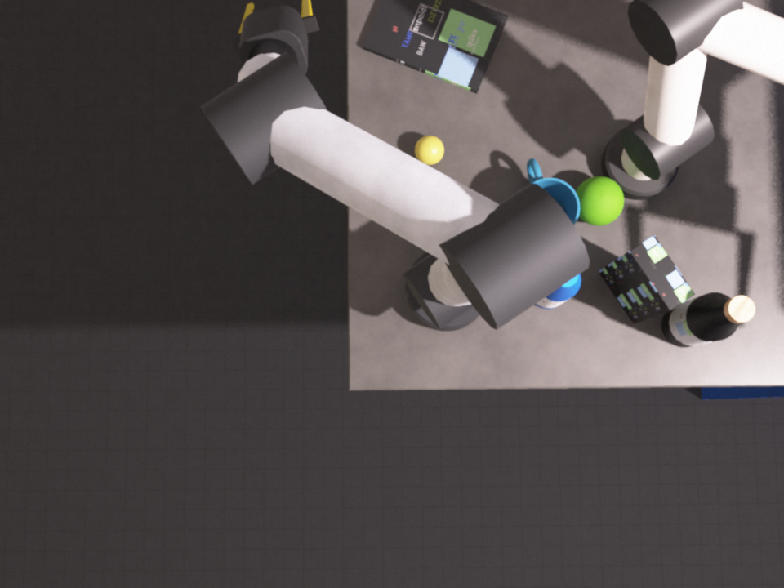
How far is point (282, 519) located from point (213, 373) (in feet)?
1.200

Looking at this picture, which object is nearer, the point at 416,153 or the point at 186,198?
the point at 416,153

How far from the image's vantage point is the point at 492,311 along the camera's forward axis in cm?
80.6

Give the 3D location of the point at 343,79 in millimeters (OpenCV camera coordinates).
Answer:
(-115, -507, 2394)

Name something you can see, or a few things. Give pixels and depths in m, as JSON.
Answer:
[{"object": "ball", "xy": [429, 149], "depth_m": 1.370}]

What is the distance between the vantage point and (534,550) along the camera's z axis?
2271 millimetres

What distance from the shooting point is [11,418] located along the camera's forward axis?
2.300m

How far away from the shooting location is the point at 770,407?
90.94 inches

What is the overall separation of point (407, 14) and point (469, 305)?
442mm

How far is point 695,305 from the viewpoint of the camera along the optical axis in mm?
1245

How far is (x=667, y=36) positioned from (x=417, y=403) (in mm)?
1418

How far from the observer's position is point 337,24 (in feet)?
7.905

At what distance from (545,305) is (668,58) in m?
0.416

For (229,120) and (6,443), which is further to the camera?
(6,443)

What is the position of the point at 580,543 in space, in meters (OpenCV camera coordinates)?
(0.422, 0.560, 2.273)

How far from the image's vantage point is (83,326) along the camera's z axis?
2.325 meters

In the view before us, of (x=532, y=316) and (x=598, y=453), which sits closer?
(x=532, y=316)

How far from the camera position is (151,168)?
7.768ft
